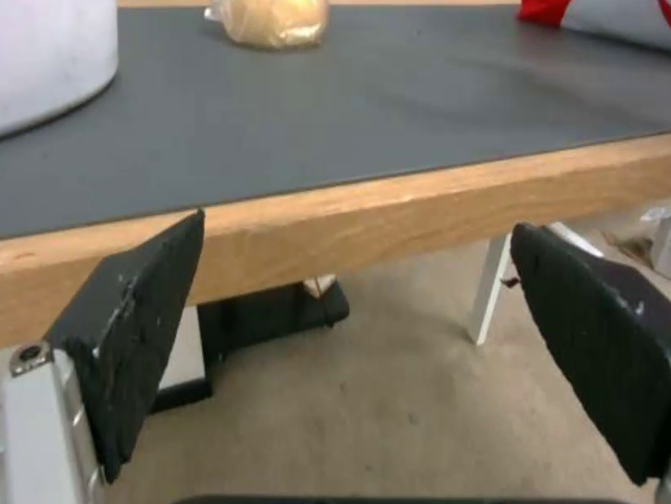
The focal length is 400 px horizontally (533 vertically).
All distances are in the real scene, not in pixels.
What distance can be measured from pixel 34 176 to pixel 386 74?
217 mm

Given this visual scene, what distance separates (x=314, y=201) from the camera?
0.524 ft

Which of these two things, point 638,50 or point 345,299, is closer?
point 638,50

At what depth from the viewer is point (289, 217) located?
0.505 feet

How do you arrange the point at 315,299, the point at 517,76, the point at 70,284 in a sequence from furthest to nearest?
the point at 315,299 → the point at 517,76 → the point at 70,284

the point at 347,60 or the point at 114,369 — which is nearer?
the point at 114,369

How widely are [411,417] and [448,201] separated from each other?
0.951m

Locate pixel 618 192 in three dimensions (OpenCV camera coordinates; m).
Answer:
(0.149, -0.024, 0.212)

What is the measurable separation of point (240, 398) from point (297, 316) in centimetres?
26.3

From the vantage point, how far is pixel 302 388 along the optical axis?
3.614 feet

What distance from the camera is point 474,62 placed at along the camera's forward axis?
323 millimetres

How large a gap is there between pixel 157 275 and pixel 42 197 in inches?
3.25

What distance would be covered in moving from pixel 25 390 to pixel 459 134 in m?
0.200

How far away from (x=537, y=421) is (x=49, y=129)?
3.796 feet

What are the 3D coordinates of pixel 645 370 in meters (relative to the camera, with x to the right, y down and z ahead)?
(0.060, 0.017, 0.079)

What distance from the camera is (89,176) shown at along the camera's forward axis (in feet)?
0.513

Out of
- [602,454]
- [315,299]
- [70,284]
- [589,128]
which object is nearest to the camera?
[70,284]

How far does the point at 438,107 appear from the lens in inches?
9.47

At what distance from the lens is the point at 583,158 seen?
8.12 inches

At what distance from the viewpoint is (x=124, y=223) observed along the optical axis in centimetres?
14.1

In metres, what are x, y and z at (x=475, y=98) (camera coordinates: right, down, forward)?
(0.090, -0.074, 0.257)

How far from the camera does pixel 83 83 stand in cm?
19.5
